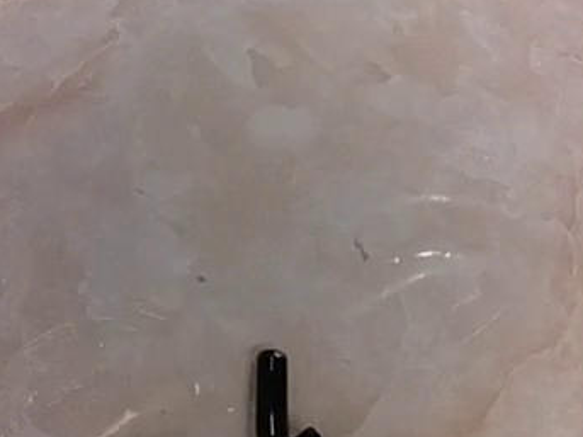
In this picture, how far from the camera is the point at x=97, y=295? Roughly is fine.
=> 13 cm
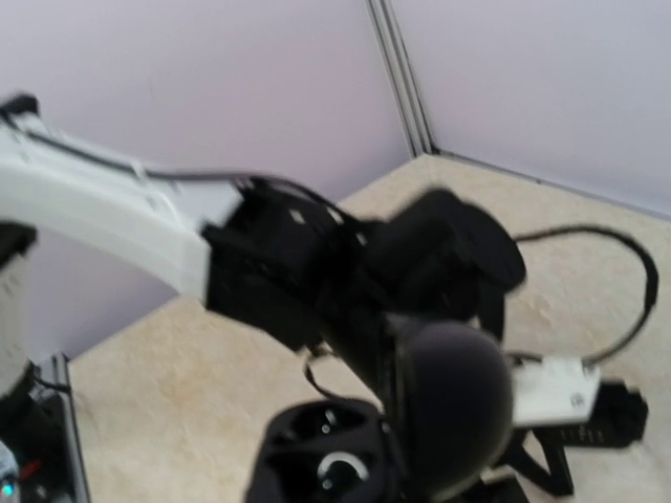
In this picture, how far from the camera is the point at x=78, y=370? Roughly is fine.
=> 74 cm
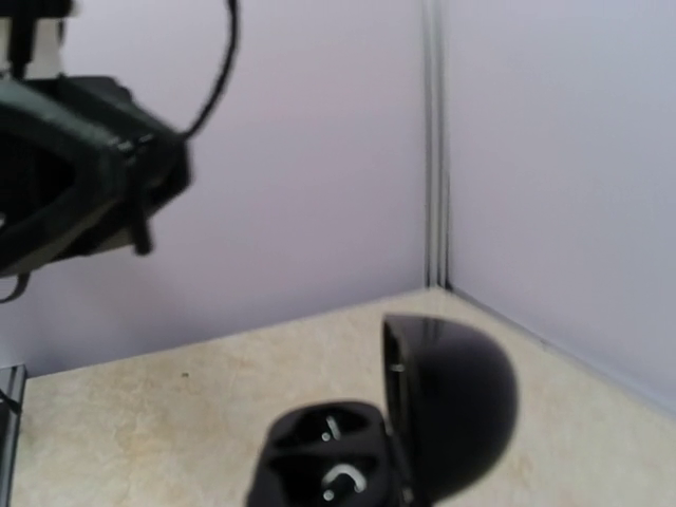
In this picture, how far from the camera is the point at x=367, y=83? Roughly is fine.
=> 88 cm
